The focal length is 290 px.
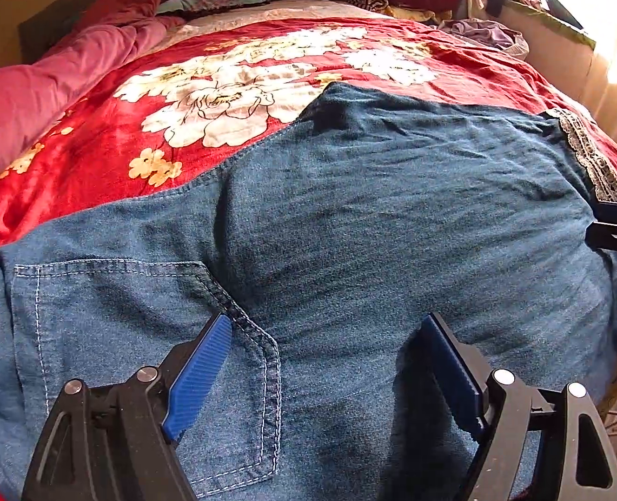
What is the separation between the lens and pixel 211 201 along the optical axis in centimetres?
12.8

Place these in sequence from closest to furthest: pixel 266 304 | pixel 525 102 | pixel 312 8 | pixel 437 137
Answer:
pixel 266 304, pixel 437 137, pixel 525 102, pixel 312 8

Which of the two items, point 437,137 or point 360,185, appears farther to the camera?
point 437,137

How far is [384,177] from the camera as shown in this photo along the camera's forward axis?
0.139 m

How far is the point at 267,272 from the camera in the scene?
11.2cm

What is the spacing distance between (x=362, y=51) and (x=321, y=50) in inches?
2.10

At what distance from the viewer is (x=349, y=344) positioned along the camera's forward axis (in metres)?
0.098

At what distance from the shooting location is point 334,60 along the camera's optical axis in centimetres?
26.9

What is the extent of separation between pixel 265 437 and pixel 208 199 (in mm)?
105

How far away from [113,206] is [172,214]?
1.47 inches

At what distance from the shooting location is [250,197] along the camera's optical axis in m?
0.131

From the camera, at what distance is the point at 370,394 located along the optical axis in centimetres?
8.9

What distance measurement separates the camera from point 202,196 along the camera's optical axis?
5.12 inches

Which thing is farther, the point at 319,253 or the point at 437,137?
the point at 437,137

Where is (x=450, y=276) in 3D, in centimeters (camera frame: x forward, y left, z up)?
(11.0, -6.0, -1.1)

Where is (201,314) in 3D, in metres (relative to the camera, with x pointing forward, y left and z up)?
(0.103, 0.042, -0.025)

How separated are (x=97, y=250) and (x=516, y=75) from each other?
0.479 meters

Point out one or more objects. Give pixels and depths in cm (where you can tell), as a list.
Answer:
- stitched back pocket [123,317]: 9.8 cm
- pink quilt [23,103]
- denim pants [371,210]: 12.8 cm
